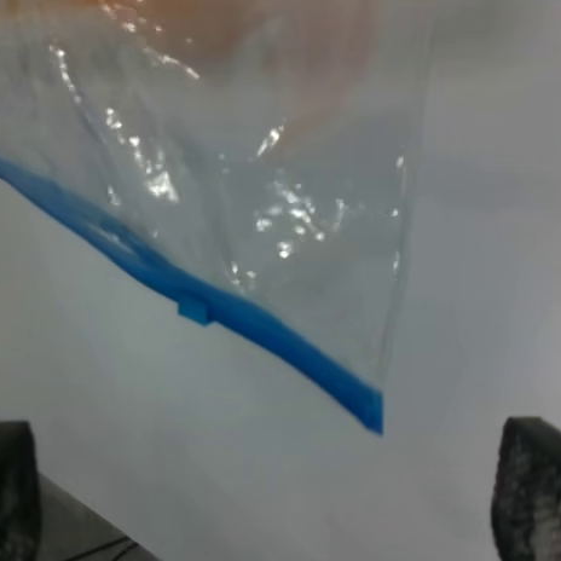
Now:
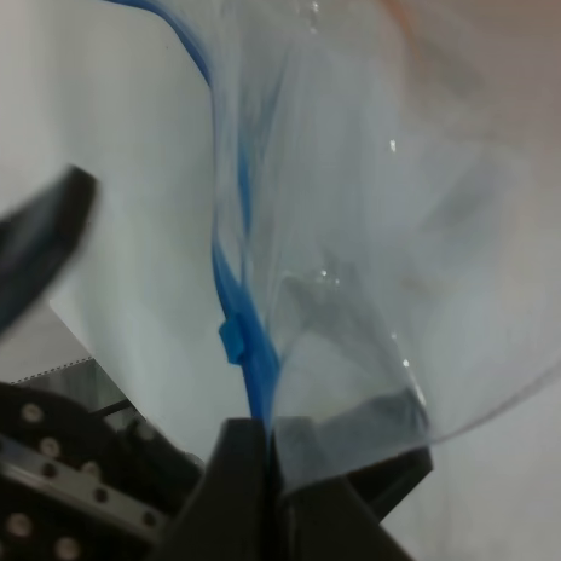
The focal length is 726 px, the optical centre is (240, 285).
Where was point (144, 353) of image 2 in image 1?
out of view
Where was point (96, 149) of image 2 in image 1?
out of view
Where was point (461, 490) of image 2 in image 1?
[117, 335]
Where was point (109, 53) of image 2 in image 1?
out of view
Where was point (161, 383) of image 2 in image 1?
out of view
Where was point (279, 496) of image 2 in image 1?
on the gripper
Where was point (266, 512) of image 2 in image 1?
on the gripper
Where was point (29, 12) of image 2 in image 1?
out of view
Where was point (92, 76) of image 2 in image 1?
out of view
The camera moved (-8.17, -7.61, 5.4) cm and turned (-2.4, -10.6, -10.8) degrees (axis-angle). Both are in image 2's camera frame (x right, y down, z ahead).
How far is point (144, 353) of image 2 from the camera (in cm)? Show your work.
Match in image 1: out of view, so can't triangulate
Depth by eye ~ 52.4 cm
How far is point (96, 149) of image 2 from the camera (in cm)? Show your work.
Match in image 1: out of view, so can't triangulate
Depth by eye ~ 50.9 cm
